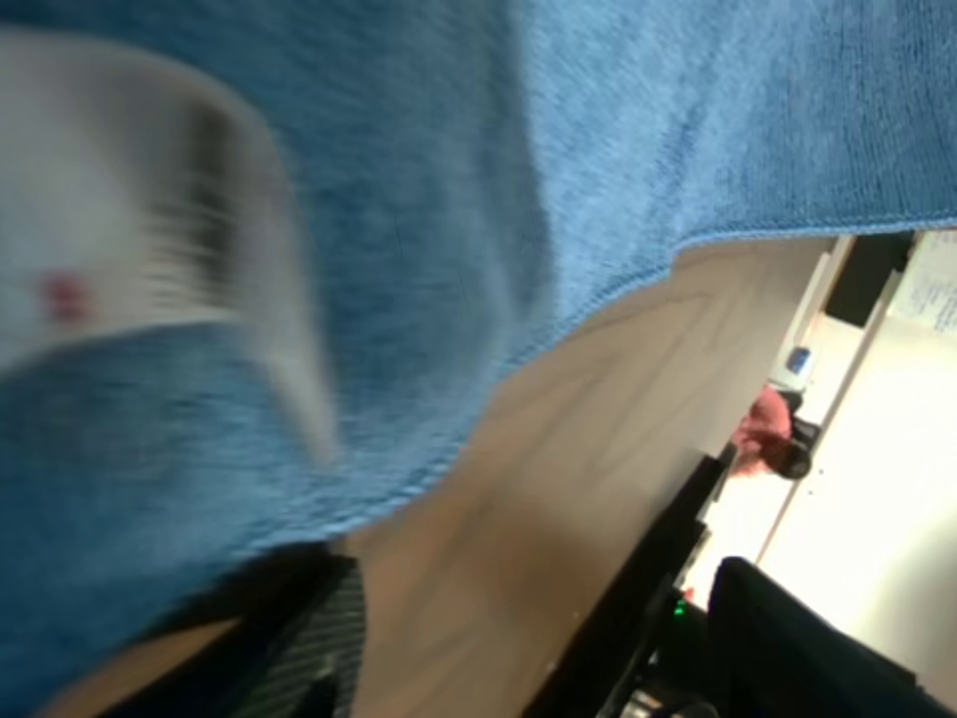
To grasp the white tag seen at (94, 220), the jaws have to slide left.
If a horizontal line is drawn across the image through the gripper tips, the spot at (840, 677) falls below it.
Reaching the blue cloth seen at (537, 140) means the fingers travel 0cm right, 6cm up and 3cm forward.
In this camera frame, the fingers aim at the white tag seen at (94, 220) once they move up.
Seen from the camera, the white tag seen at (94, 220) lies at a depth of 5cm.
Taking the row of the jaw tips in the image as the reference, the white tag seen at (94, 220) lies above it.
